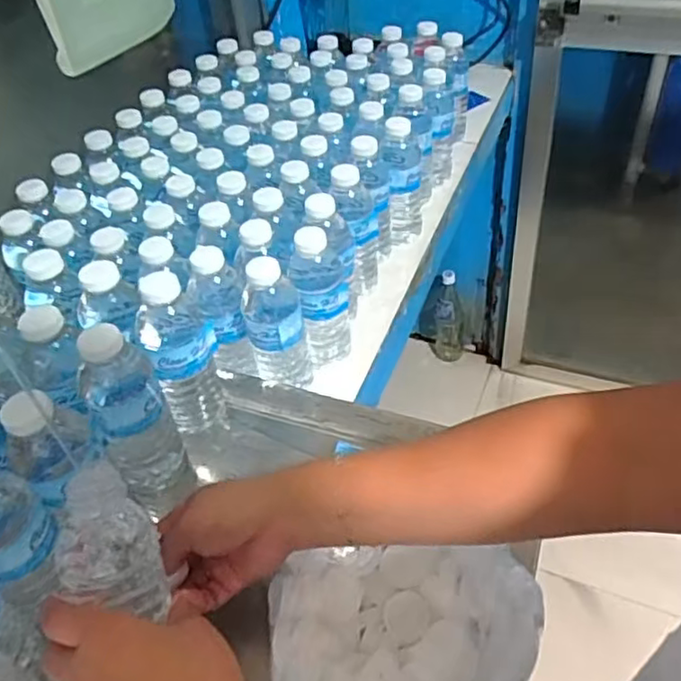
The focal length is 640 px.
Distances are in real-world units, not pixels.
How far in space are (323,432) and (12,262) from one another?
16.79 inches

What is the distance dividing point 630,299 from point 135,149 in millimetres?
1796

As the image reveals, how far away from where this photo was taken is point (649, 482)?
355 mm

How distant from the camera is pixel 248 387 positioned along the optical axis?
0.67 meters

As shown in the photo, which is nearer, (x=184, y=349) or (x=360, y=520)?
(x=360, y=520)

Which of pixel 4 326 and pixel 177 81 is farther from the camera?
pixel 177 81

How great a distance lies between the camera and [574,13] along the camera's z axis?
1.01 meters

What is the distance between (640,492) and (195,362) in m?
0.37

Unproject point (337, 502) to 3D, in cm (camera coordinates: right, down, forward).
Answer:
(-0.1, 10.5, 43.2)

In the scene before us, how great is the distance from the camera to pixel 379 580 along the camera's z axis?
50.0 centimetres

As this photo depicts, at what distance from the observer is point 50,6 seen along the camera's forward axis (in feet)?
2.46

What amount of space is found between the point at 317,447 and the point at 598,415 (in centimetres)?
30.7

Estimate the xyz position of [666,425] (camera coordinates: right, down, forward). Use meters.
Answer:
(0.180, 0.047, 0.352)

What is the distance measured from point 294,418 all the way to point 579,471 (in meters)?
0.33

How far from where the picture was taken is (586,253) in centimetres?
216.1

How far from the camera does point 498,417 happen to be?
40.5 centimetres

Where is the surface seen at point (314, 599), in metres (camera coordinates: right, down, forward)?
(-0.017, 0.180, 0.470)

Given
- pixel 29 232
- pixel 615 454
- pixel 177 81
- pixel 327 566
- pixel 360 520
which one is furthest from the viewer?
pixel 177 81

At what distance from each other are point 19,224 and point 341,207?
0.35m

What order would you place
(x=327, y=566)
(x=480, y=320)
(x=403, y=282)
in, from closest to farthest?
(x=327, y=566) < (x=403, y=282) < (x=480, y=320)

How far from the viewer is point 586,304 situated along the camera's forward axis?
2.10 meters

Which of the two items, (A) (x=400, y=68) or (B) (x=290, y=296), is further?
(A) (x=400, y=68)

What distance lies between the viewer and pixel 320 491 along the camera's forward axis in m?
0.44
